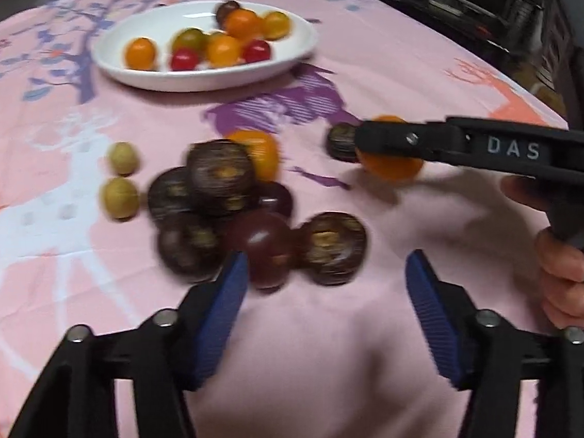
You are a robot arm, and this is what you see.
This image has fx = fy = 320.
When the small dark fruit located at [191, 253] and the orange located at [262, 148] are compared by distance to the camera, the closer is the small dark fruit.
To fit around the dark brown fruit located at [331, 239], the fingers should spread 35 millimetres.
Looking at the white oval plate located at [159, 25] and the dark brown fruit located at [331, 239], what sits nearer the lens is the dark brown fruit.
